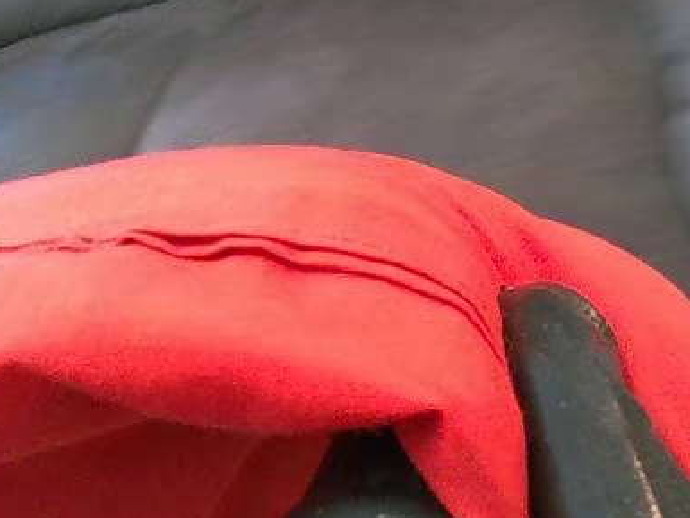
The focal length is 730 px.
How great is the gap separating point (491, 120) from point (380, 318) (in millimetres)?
471

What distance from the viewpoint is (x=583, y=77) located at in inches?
19.91

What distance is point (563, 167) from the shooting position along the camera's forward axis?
0.465 m

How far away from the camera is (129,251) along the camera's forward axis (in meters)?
0.064

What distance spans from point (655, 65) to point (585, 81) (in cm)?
4.7

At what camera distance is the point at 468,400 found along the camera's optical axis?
0.059m

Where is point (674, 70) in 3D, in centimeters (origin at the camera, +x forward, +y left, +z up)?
(45.2, -20.7, 11.8)

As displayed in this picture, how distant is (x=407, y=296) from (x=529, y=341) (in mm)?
13

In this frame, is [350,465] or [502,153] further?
[502,153]

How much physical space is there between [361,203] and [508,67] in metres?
0.503

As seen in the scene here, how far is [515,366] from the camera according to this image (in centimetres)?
6.5

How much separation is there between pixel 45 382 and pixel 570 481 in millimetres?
44

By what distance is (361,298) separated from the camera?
6.1 cm

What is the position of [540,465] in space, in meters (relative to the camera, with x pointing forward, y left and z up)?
(0.059, -0.016, -0.017)

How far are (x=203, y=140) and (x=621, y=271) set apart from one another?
56.2cm

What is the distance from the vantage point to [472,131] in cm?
50.9

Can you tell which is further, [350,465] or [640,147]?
[640,147]

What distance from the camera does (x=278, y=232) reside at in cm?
6.4

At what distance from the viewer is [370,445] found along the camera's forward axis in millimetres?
60

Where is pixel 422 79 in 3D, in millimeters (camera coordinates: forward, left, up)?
(563, -60, 140)

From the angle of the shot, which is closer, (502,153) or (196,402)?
(196,402)
